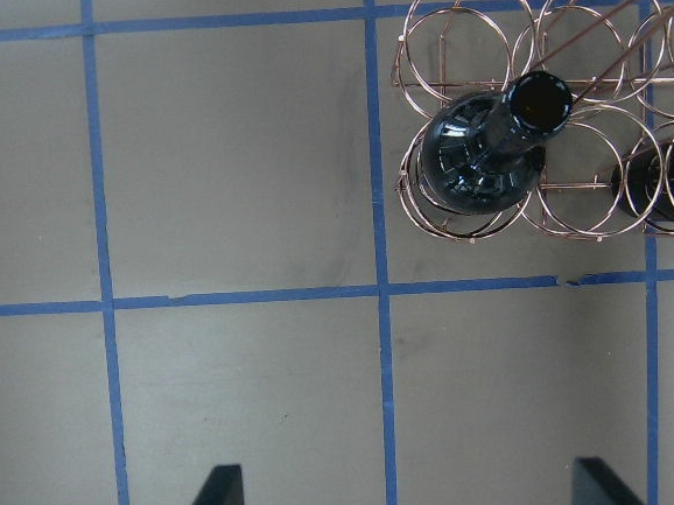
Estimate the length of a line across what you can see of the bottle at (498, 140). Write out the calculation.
Physical span ≈ 6.6 cm
Edges: (440, 111), (543, 163)
Apparent span = √((543 − 440)² + (163 − 111)²) = 115 px
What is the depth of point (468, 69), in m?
0.46
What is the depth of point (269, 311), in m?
0.48
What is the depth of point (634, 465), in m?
0.49
